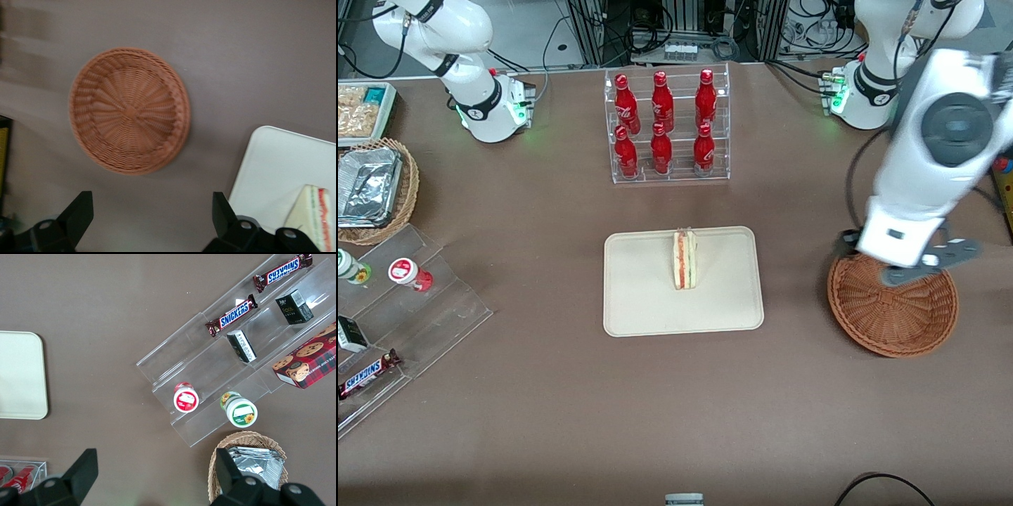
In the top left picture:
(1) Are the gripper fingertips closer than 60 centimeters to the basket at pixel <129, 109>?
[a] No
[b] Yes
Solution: [b]
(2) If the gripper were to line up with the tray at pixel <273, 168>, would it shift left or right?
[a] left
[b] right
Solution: [b]
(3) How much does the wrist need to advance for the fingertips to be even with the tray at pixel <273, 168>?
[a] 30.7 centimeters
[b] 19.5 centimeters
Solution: [a]
